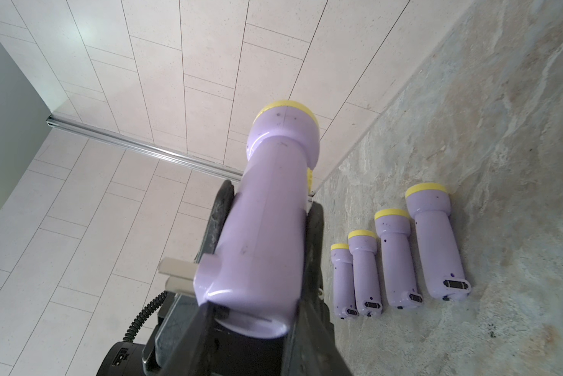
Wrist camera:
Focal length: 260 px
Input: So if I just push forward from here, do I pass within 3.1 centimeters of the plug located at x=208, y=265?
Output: yep
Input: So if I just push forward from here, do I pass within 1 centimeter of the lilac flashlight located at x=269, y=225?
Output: nope
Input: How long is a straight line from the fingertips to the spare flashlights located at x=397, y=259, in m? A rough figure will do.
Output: Something like 0.34 meters.
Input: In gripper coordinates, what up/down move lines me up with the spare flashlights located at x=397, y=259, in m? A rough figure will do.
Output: Shift 0.18 meters down.
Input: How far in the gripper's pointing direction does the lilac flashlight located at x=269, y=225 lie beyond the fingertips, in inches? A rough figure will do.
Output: About 1 inch along the axis.
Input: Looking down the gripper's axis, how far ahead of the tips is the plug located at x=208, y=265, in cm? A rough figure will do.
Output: About 1 centimeter.
